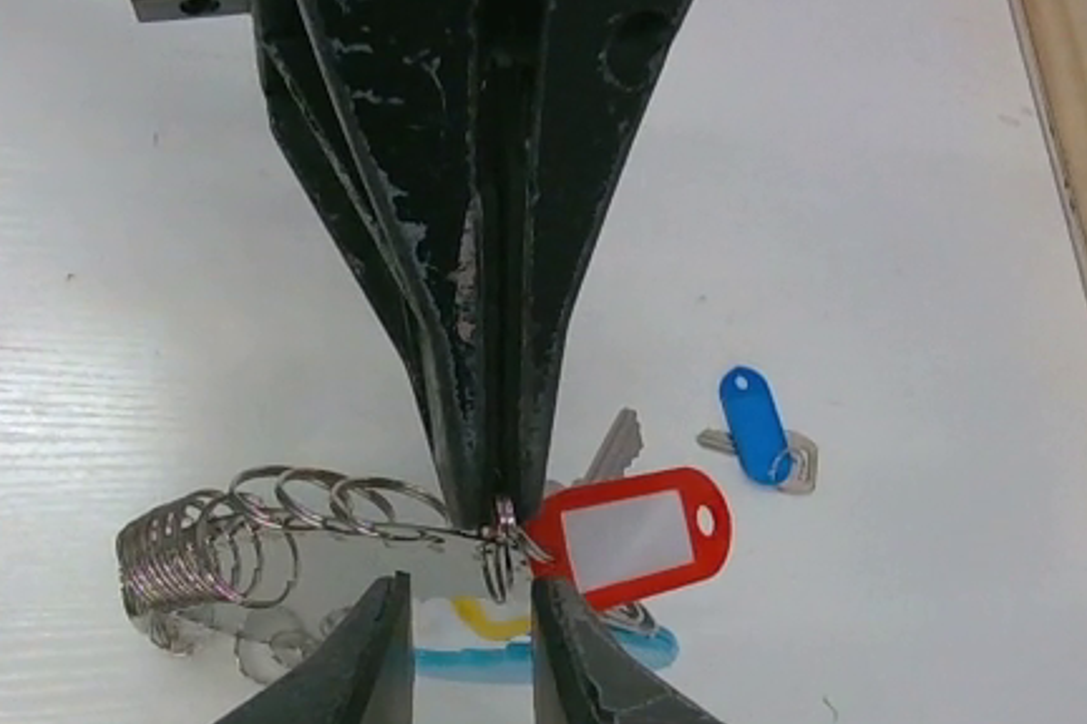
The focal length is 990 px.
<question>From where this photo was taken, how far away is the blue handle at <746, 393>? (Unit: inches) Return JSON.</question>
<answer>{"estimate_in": 15.1}</answer>
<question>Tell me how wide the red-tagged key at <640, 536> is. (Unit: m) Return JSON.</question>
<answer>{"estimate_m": 0.022}</answer>
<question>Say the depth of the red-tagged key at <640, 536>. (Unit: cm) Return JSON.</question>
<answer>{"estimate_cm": 17.3}</answer>
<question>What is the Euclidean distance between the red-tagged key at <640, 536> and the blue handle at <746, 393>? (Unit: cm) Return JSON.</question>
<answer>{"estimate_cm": 22.8}</answer>
